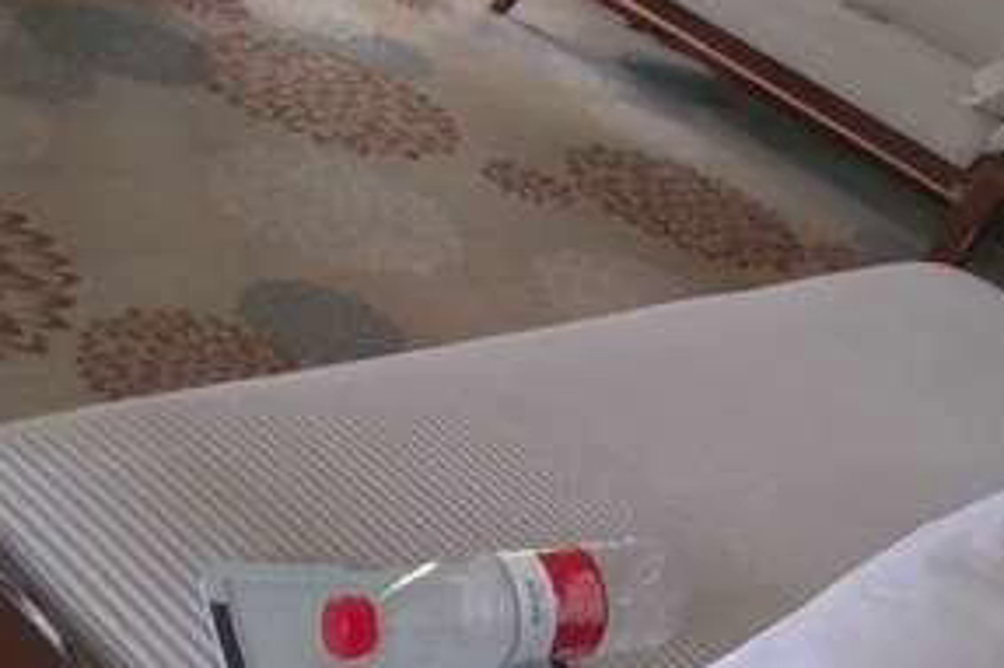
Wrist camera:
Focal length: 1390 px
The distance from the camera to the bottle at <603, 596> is 75 cm.
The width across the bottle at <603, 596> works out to 6 cm.
